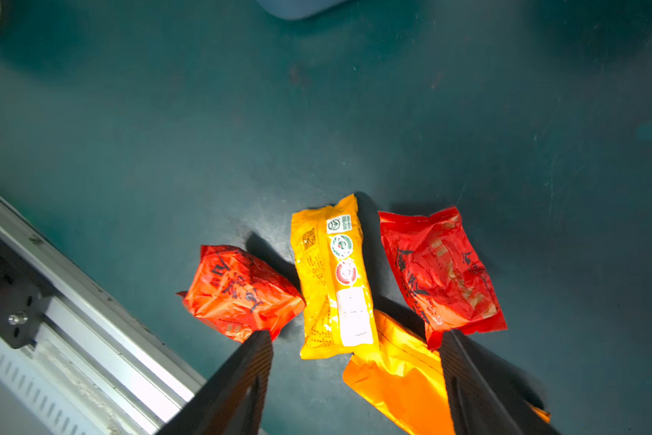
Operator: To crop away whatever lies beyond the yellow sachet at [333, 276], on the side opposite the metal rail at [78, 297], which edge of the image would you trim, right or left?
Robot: right
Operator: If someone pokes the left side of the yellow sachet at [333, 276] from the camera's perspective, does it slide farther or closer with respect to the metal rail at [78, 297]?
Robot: farther
